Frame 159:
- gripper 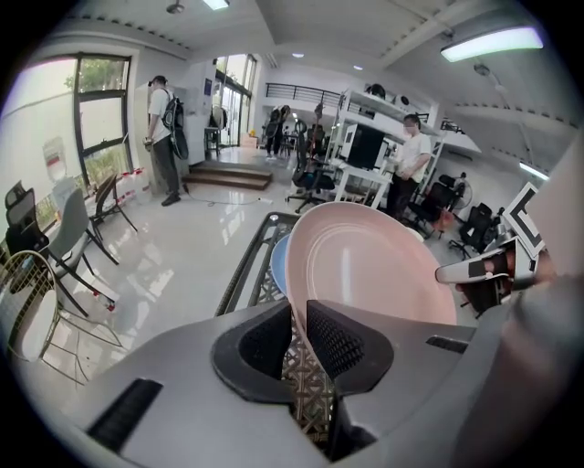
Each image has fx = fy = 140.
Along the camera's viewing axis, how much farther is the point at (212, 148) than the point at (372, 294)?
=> Close to 122.5 inches.
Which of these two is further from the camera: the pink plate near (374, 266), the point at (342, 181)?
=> I think the point at (342, 181).
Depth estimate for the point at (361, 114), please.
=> 222.8 inches or so.
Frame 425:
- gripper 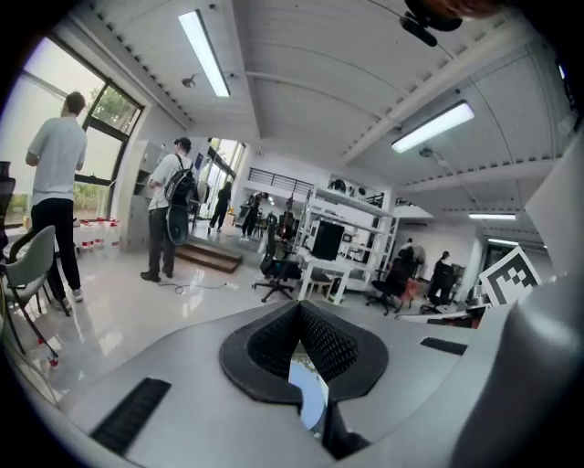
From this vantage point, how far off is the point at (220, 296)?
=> Estimated at 60.3 inches.
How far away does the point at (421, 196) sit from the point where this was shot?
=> The point at (421, 196) sits about 110.5 inches away.
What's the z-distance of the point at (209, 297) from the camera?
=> Approximately 56.9 inches.
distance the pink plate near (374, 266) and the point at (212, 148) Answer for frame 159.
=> Straight line: 184.8 inches.
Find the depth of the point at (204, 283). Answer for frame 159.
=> Close to 36.4 inches.
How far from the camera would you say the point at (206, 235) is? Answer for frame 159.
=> Depth: 51.3 inches.
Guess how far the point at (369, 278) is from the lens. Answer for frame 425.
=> That's 119.0 inches.
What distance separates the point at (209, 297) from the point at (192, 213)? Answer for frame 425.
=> roughly 125.9 inches
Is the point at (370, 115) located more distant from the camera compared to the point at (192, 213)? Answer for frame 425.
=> no
